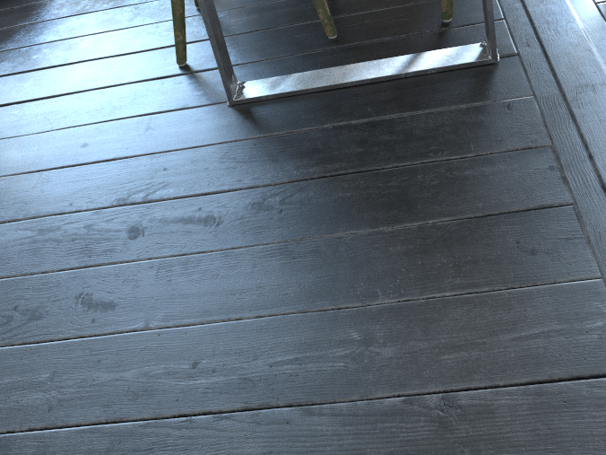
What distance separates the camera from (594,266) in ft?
3.97

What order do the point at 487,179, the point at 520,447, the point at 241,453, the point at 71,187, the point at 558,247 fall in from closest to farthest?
the point at 520,447 < the point at 241,453 < the point at 558,247 < the point at 487,179 < the point at 71,187

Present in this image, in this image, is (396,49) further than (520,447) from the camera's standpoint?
Yes

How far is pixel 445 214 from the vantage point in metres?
1.37

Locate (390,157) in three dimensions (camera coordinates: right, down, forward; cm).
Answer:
(17, -14, 153)

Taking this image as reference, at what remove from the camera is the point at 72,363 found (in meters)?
1.29

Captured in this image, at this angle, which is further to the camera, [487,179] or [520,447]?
[487,179]

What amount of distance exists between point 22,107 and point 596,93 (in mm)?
1404

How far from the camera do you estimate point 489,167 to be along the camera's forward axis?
144 centimetres

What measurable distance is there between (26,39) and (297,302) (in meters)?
1.56

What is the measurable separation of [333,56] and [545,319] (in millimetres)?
951

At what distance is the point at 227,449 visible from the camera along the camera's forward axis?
1.11m

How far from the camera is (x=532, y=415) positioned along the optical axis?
41.3 inches

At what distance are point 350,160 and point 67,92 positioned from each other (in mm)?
897

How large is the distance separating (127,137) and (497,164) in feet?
2.76

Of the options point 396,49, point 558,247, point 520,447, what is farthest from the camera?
point 396,49

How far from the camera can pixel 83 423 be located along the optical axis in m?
1.20

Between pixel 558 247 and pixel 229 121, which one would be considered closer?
pixel 558 247

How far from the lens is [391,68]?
5.76 ft

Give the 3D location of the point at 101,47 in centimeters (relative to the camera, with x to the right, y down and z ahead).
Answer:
(-58, -52, 222)

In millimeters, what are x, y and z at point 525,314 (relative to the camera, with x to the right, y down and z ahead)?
(322, 124, 1170)

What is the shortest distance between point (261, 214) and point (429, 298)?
0.39 m

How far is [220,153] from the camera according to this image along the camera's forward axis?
1666 millimetres
